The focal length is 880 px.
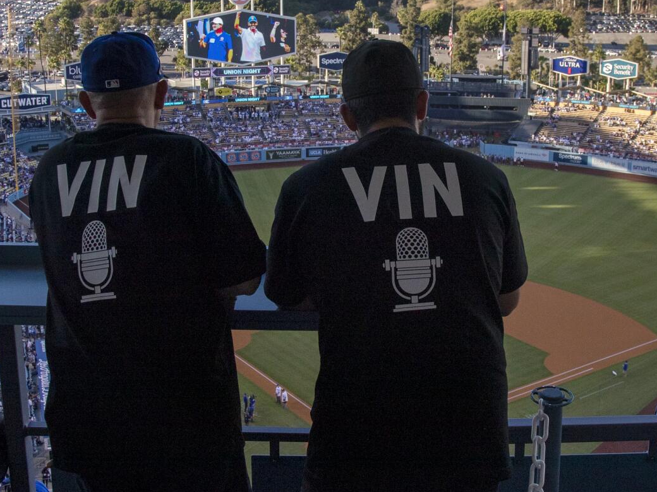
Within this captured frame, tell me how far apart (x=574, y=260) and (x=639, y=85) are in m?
35.1

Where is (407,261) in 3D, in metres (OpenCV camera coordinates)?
(0.18, 0.04, 2.07)

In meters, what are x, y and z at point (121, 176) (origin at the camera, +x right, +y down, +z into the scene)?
(-0.51, -0.17, 2.18)

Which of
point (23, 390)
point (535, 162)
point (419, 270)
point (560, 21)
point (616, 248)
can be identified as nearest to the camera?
point (419, 270)

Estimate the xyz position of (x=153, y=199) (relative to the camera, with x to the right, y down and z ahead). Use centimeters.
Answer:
(-43, -11, 215)

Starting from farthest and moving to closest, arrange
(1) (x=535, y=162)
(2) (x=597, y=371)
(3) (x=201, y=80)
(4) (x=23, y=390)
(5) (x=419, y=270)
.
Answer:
(3) (x=201, y=80) > (1) (x=535, y=162) > (2) (x=597, y=371) > (4) (x=23, y=390) > (5) (x=419, y=270)

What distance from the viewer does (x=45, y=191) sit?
227cm

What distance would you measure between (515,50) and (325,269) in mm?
59955

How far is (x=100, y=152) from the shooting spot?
7.33 ft

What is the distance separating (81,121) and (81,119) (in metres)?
0.81

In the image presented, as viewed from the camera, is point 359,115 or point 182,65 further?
point 182,65

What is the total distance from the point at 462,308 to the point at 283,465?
1.06 meters

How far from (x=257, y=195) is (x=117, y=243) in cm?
3310

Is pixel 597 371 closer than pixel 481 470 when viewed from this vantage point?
No

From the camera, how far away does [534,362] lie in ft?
64.2

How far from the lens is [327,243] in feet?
7.02

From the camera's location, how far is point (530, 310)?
76.5 ft

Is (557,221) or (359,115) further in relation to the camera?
(557,221)

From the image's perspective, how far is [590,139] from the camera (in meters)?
43.1

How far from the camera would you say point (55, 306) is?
2.29 meters

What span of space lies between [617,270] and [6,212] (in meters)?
19.6

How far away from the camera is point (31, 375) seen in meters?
14.6

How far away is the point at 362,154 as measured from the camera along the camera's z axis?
214 centimetres
